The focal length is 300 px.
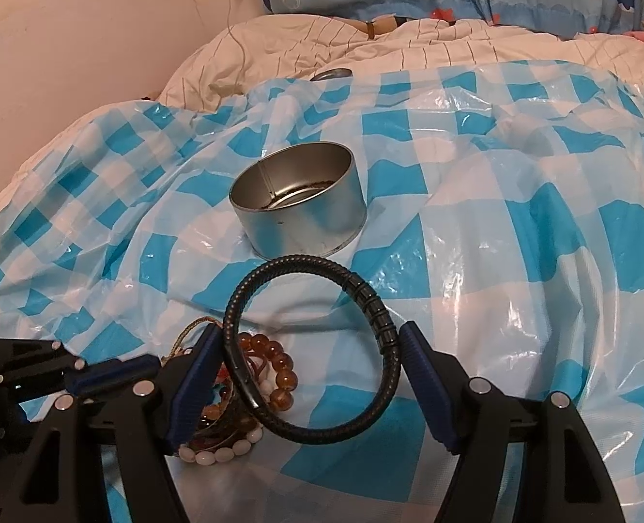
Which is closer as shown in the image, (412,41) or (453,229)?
(453,229)

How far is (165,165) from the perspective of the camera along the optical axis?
467mm

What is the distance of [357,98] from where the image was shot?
0.444 m

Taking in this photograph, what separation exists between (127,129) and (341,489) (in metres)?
0.559

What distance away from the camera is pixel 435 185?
221 mm

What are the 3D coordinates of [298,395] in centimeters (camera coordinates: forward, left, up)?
(14.5, 1.2, -7.1)

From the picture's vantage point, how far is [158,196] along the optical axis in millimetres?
303

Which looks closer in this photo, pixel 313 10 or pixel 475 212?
pixel 475 212

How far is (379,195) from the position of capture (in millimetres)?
234

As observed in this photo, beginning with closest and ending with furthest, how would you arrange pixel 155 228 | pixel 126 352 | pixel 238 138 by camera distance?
pixel 126 352, pixel 155 228, pixel 238 138

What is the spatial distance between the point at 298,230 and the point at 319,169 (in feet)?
0.274

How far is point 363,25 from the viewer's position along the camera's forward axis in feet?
2.345

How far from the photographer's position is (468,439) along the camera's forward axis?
5.8 centimetres

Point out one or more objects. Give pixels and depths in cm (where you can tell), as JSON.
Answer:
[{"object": "round metal tin", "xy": [300, 199]}, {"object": "wall", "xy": [67, 25]}, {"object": "small metal lid", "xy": [334, 73]}, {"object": "black braided bracelet", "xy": [300, 262]}, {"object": "white quilt", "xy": [358, 49], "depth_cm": 63.3}]

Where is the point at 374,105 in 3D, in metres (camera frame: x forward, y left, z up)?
(0.402, -0.081, 0.234)

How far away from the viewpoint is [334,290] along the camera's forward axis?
0.560 ft

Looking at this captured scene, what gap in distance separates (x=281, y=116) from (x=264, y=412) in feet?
1.197

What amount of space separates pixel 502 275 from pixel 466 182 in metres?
0.069
